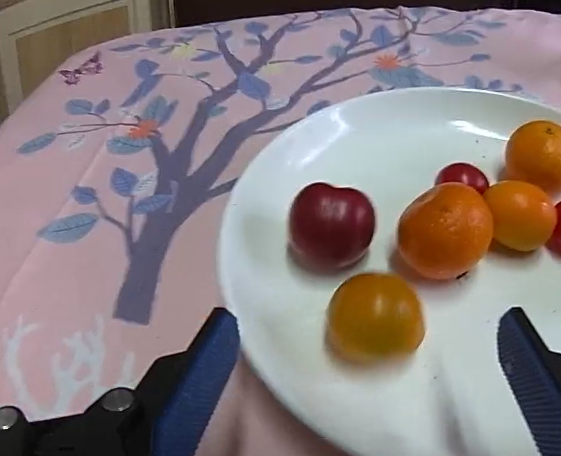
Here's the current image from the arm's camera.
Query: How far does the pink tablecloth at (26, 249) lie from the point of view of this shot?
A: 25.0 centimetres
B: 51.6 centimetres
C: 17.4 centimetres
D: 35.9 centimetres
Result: A
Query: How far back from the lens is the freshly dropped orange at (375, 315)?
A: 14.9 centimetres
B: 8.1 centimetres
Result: A
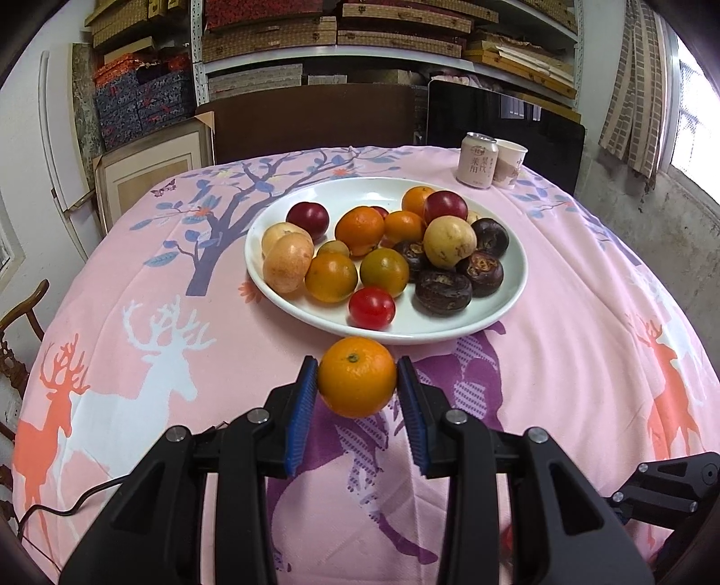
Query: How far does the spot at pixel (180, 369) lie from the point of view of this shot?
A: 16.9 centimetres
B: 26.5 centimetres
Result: A
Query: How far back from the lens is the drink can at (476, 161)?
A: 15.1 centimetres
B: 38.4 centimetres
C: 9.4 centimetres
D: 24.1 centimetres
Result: B
